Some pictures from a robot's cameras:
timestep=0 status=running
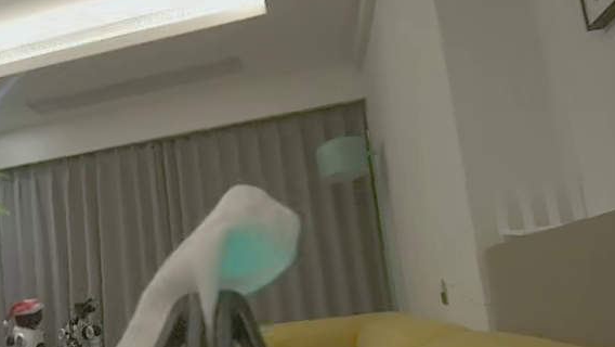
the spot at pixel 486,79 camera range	183cm
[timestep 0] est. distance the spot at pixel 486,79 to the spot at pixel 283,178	216cm
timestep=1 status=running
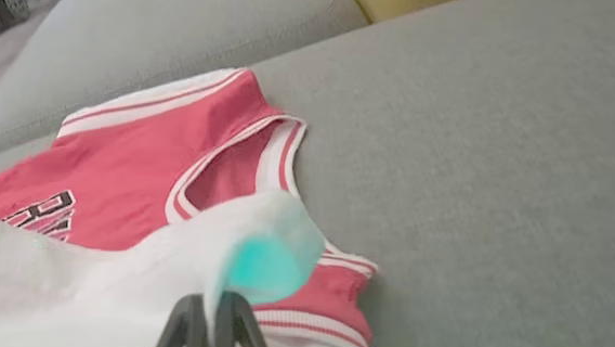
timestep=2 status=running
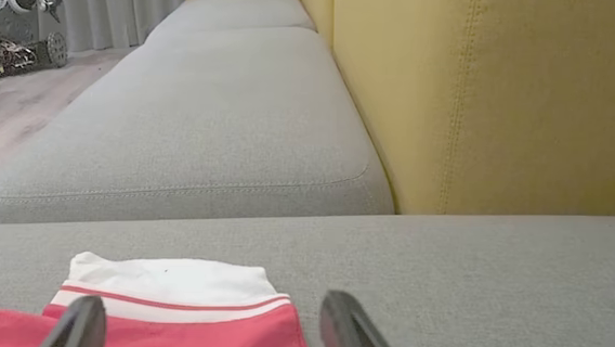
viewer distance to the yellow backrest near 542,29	56cm
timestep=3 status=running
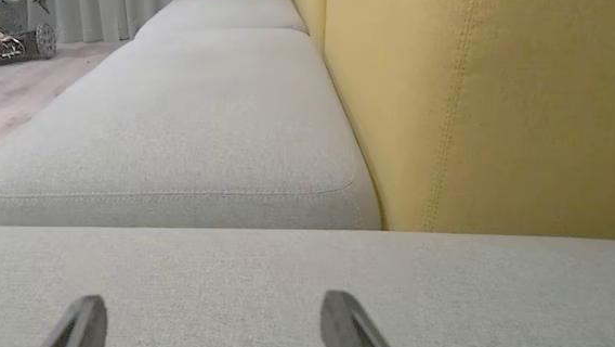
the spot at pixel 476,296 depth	38cm
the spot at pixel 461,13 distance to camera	56cm
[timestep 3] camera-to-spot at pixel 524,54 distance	54cm
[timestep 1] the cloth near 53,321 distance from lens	12cm
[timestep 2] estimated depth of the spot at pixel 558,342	32cm
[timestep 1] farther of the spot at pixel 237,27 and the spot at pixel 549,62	the spot at pixel 237,27
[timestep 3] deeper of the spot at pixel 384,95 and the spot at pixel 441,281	the spot at pixel 384,95
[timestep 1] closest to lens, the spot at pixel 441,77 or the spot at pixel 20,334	the spot at pixel 20,334
